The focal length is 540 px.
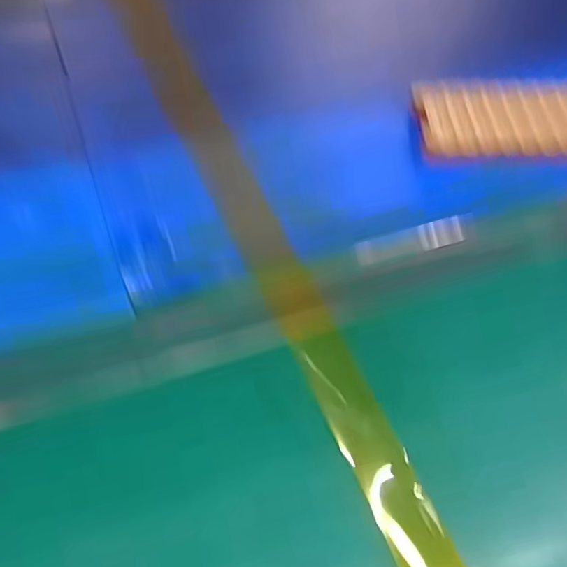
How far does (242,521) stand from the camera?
543 mm

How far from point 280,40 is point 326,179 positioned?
30.5cm

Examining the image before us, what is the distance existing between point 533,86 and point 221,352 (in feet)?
1.181

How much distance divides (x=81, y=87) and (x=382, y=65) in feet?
1.975

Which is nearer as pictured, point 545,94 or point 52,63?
point 545,94

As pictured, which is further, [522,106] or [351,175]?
[351,175]

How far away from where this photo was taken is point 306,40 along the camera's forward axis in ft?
4.175

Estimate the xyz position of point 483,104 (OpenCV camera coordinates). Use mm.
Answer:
(167, -141, 471)

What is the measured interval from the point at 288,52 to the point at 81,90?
0.565 metres

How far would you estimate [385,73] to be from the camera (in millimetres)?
1180

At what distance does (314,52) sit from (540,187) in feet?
3.069

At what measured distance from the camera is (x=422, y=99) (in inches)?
18.58

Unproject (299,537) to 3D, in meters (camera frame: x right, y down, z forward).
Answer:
(0.018, 0.270, 0.537)

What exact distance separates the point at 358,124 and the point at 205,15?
44.7 centimetres

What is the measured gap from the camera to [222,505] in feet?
1.799

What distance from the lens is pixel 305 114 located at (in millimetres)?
1301

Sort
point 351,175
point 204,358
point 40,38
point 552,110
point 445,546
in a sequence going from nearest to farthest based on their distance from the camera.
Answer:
point 445,546
point 204,358
point 552,110
point 40,38
point 351,175

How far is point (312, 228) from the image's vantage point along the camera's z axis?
4.377 ft

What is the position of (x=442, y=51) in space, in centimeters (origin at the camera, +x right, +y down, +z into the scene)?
(30.4, -41.6, 109.0)

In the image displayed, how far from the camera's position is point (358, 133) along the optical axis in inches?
48.83

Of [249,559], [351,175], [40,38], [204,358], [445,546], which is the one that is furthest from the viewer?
[351,175]

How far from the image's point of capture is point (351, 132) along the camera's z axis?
4.103 ft
